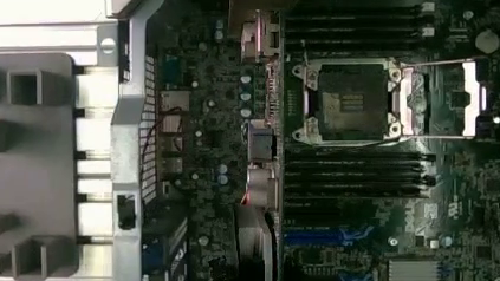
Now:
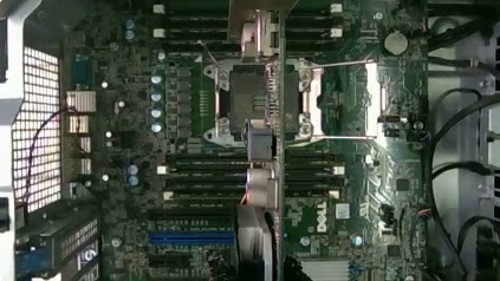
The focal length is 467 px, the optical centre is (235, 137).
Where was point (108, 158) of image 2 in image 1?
[197, 157]
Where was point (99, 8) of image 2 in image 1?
[194, 9]
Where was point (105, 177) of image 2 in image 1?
[195, 176]
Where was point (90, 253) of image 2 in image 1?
[181, 251]
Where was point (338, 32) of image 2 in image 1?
[431, 31]
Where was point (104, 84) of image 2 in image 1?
[195, 84]
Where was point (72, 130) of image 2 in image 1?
[165, 129]
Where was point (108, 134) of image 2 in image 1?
[198, 133]
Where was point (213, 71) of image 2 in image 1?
[301, 71]
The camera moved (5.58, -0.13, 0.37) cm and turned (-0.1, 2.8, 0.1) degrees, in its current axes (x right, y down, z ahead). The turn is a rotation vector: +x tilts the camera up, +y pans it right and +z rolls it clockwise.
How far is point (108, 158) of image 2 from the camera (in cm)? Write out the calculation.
Same point in image 1: (197, 157)
Lens distortion: small
With the camera's turn undone = (197, 157) rotated by (0.1, -2.8, -0.1) degrees = (174, 156)
Parallax in x = 174 - 108 = 66 px
Pixels from centre = 174 - 235 = -61 px
Depth = (focal length × move right - pixels from centre × move ahead) / parallax = (467 × 5.58 - (-61) × 0.37) / 66 = (2605.86 - (-22.57)) / 66 = 2628.43 / 66 = 39.8 cm
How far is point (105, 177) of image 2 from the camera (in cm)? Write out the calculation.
Same point in image 1: (195, 176)
Lens distortion: small
With the camera's turn undone = (195, 176) rotated by (0.1, -2.8, -0.1) degrees = (172, 175)
Parallax in x = 172 - 105 = 67 px
Pixels from centre = 172 - 235 = -63 px
Depth = (focal length × move right - pixels from centre × move ahead) / parallax = (467 × 5.58 - (-63) × 0.37) / 67 = (2605.86 - (-23.31)) / 67 = 2629.17 / 67 = 39.2 cm
